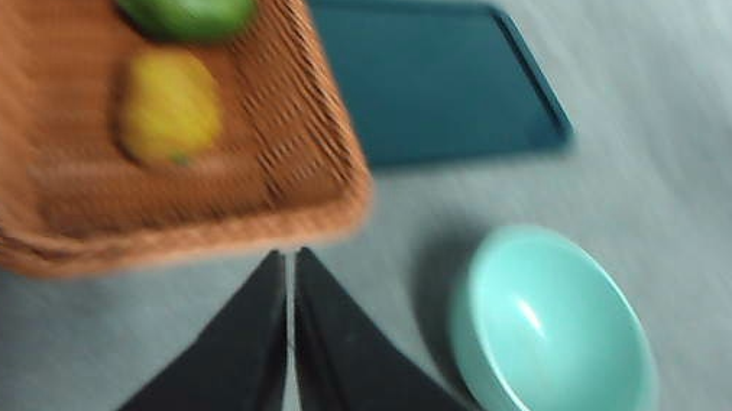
> How far do I need to slide sideways to line up with the wicker basket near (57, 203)? Use metres. Format: JSON Positive means right.
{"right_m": -0.120}
> how far till the fingertips are even with the wicker basket
Use metres. Format: JSON
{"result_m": 0.192}
